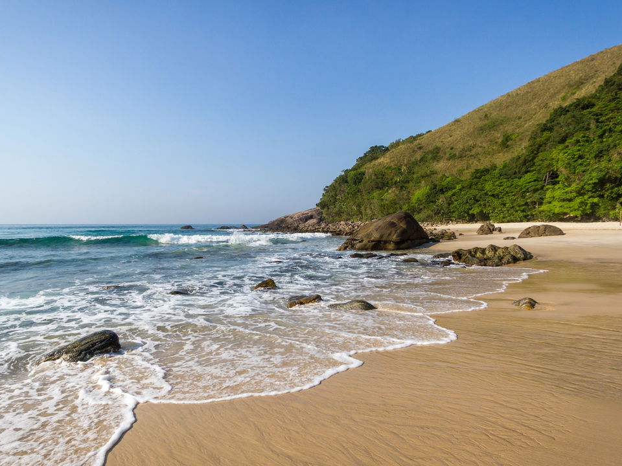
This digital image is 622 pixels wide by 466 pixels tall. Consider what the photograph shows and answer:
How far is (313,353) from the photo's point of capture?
403cm

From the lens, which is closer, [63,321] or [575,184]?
[63,321]

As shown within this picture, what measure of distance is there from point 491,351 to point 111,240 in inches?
1388

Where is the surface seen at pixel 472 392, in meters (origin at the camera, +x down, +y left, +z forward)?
(1.42, -1.42, 2.88)

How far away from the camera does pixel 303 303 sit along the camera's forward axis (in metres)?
6.91

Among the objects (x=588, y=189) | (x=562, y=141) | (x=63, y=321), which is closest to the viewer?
(x=63, y=321)

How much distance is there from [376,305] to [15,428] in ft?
18.4

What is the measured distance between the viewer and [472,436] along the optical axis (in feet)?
7.28

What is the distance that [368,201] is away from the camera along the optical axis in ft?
191

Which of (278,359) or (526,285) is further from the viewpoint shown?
(526,285)

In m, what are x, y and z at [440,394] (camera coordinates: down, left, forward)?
(1.43, -1.13, 2.85)

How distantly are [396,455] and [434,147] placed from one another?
7040 centimetres

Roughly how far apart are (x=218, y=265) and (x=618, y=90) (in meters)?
56.6

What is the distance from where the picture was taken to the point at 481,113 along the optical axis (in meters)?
70.1

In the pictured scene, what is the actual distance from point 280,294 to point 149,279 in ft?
17.7

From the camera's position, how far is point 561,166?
32.9 metres

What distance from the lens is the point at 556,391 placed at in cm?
286

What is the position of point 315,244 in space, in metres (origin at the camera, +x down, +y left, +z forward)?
(1.01, -0.28, 27.80)

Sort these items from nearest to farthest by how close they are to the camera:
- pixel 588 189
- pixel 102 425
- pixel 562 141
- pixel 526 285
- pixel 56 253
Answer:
pixel 102 425 → pixel 526 285 → pixel 56 253 → pixel 588 189 → pixel 562 141

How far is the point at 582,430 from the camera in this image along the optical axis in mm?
2249

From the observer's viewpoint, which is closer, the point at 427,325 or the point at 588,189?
the point at 427,325

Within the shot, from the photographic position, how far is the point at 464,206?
134ft

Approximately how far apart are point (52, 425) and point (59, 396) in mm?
619
